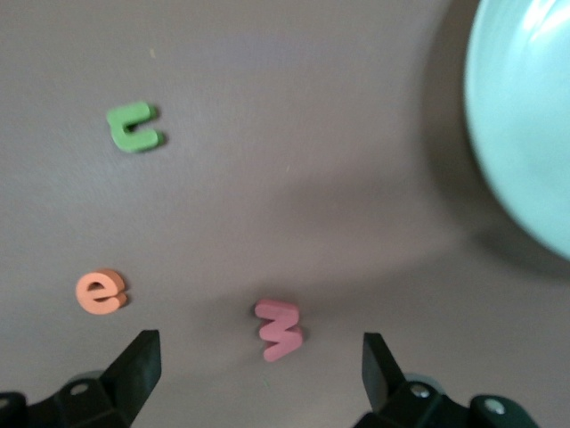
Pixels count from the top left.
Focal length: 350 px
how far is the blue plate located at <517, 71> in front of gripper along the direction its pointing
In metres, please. Around 0.023 m to go.
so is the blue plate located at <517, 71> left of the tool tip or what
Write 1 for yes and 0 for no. 0
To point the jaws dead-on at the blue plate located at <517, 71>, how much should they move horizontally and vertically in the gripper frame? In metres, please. The gripper should go 0.128 m to the right and 0.130 m up.
